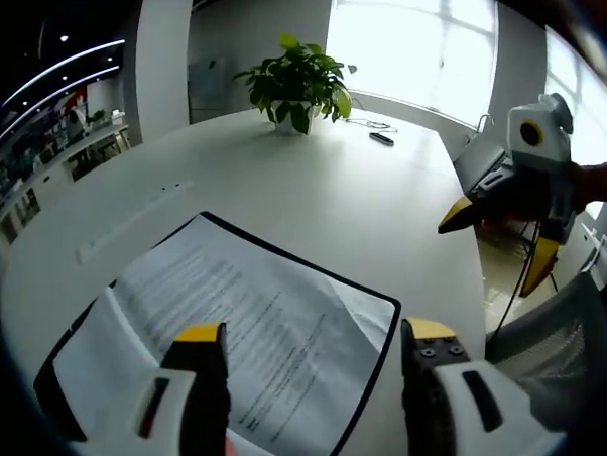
Query: How far off is the spot at pixel (380, 100) from whoever took this picture? I need it in mm. Just the number.
Result: 1778
Query: Can you tell if the spot at pixel (477, 254) is closer to the camera than the spot at pixel (477, 288)?
Result: No
Query: Find the depth of the spot at pixel (261, 67). I need it in mm. Just the number.
Result: 499
